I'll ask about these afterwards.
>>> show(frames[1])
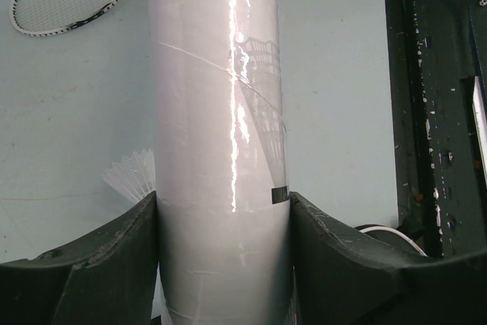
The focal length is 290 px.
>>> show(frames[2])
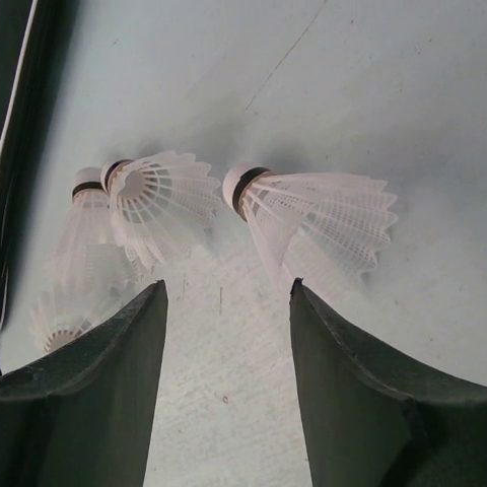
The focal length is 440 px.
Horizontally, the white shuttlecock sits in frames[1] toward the left.
